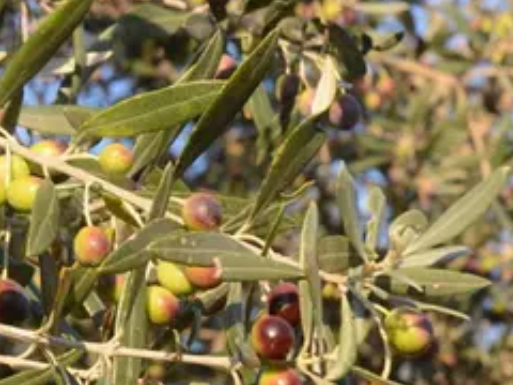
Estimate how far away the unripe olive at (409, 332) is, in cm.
94.0
